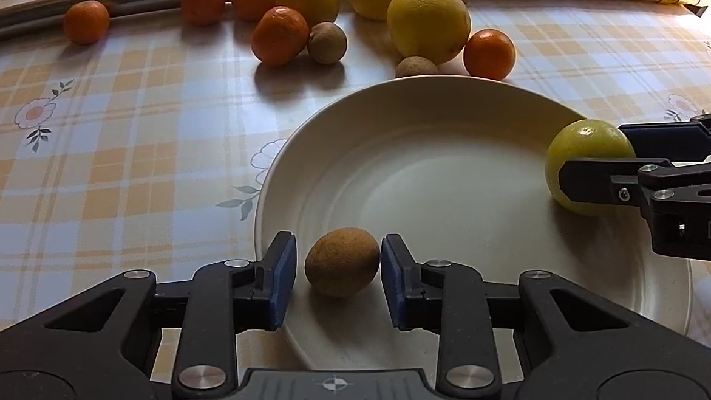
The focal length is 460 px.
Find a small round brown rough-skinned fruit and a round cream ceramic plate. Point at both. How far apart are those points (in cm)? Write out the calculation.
Small round brown rough-skinned fruit: pixel (342, 261), depth ≈ 15.7 cm
Round cream ceramic plate: pixel (436, 162), depth ≈ 23.3 cm
Difference in the image plane ≈ 5.9 cm
Depth difference = 23.3 − 15.7 = 7.6 cm
Total distance = √(difference in the image plane² + depth difference²) = √(5.9² + 7.6²) = 9.6 cm
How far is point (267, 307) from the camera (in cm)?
10.0
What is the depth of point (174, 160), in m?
0.231
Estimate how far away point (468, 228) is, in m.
0.202
